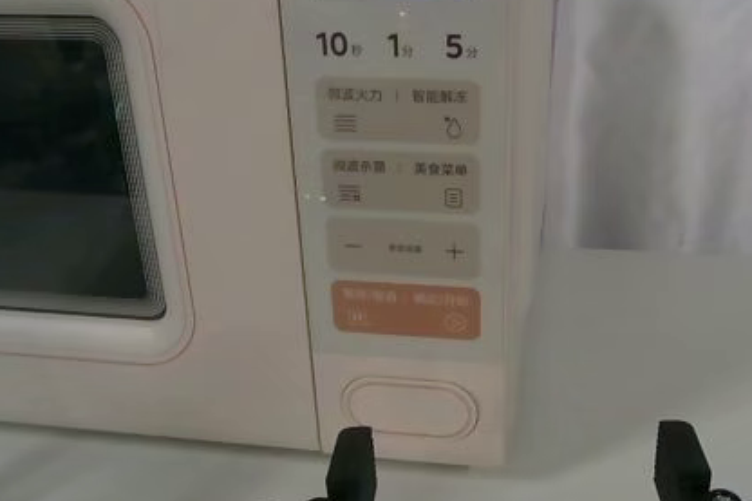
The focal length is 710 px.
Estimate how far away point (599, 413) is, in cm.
36.3
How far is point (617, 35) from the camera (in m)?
0.57
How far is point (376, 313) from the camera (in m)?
0.28
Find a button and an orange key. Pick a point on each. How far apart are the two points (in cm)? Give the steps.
Button: pixel (407, 411), depth ~ 29.7 cm
Orange key: pixel (407, 310), depth ~ 27.9 cm
Gap in the image plane ~ 4.5 cm
Depth gap = 29.7 - 27.9 = 1.8 cm
Distance = sqrt(gap in the image plane**2 + depth gap**2) = sqrt(4.5**2 + 1.8**2) = 4.8 cm
